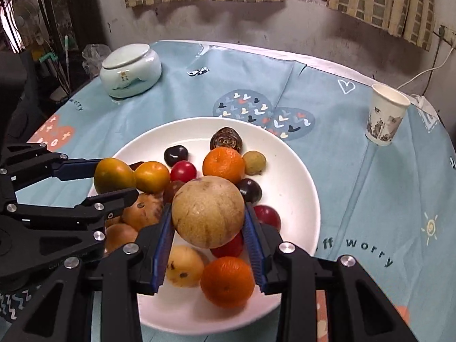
(1) If the paper cup gets towed away from the middle of the image, which side goes first, right or left? Return JSON.
Solution: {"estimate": "right"}
(2) If a box is put right beside the small red fruit located at (x=183, y=171) on its right-hand side in the picture, is it horizontally closer to the paper cup than the small red fruit located at (x=183, y=171) is? Return JSON.
Solution: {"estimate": "yes"}
(3) If a sonar at the camera pinged, whose echo would come back last, the yellow spotted fruit located at (x=184, y=264) or the small red fruit located at (x=183, y=171)? Return JSON.
Solution: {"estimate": "the small red fruit"}
